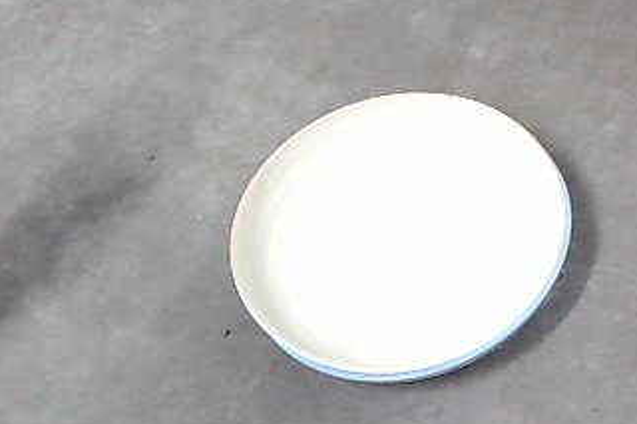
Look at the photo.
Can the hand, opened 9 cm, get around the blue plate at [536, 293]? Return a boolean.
False

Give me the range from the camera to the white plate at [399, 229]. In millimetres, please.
548 mm from the camera.

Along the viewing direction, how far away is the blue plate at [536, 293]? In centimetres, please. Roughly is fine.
It's roughly 50 cm from the lens.

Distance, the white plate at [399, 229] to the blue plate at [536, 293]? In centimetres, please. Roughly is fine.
Somewhere around 10 cm.

